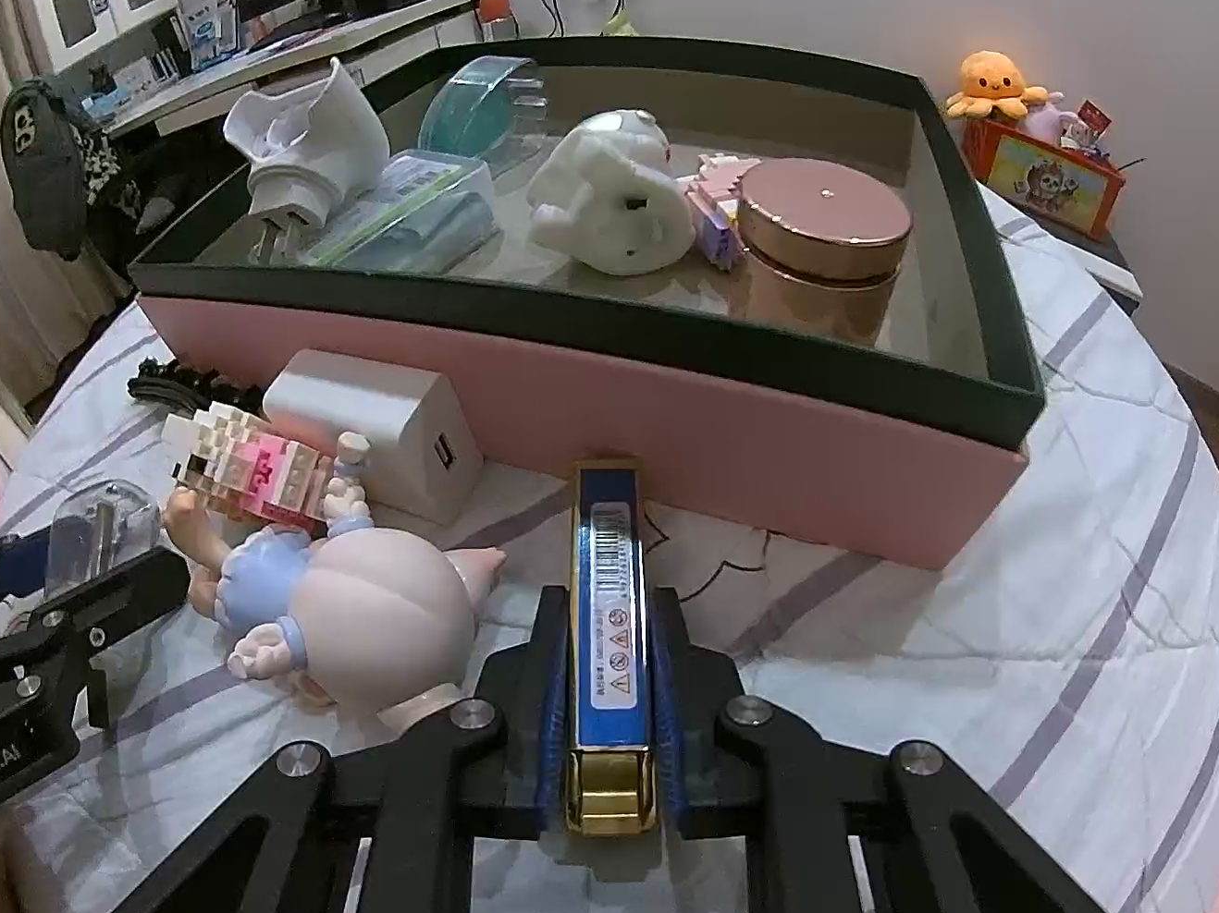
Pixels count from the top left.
If the storage box at 1059,194 stays put, which way does the white block at 407,411 go to reach it, right or left?
Answer:
Right
Looking at the white toy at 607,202, would the blue-gold bar have to come closer to the camera or go farther from it to end up there?
Answer:
Farther
For the storage box at 1059,194, the stationary target, which direction must the white toy be moved horizontally in the image?
Answer:
Right
